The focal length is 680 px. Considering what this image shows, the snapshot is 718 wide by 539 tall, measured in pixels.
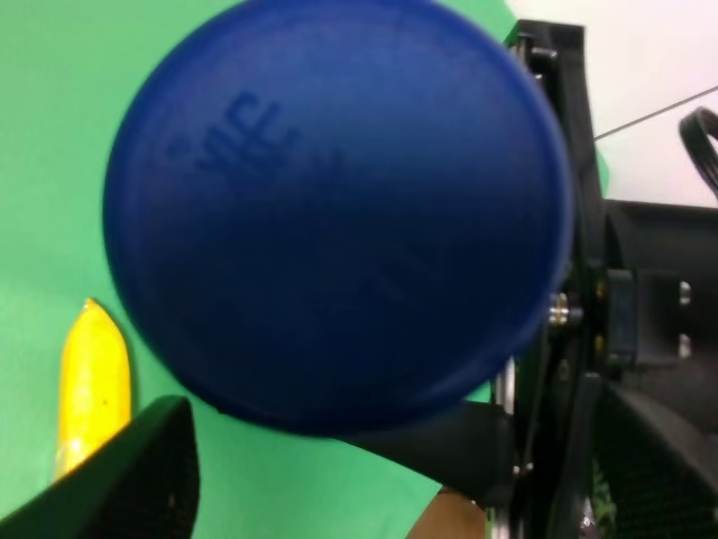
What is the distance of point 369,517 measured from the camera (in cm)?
44.2

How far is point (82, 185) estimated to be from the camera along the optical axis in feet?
1.21

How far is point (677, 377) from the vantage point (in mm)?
154

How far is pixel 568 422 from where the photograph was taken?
0.521ft

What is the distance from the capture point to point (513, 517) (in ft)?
0.58

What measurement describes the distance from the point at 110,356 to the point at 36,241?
0.07 metres

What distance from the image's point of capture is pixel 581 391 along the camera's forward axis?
0.508 ft

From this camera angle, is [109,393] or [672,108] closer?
[109,393]

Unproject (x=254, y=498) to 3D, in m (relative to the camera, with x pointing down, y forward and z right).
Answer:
(0.136, 0.402, -0.061)

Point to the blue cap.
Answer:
(336, 212)

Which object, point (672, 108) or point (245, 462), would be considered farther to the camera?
point (672, 108)

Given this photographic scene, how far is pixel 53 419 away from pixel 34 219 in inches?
4.03

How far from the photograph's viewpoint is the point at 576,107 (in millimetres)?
173

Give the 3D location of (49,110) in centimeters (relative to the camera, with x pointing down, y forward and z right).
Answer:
(-8.3, 36.7, -16.4)

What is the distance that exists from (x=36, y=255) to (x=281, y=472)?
186mm

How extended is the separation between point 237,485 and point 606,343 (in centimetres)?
30.1

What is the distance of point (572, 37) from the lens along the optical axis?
0.592 feet

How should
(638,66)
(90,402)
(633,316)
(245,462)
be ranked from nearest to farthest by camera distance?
(633,316), (90,402), (245,462), (638,66)
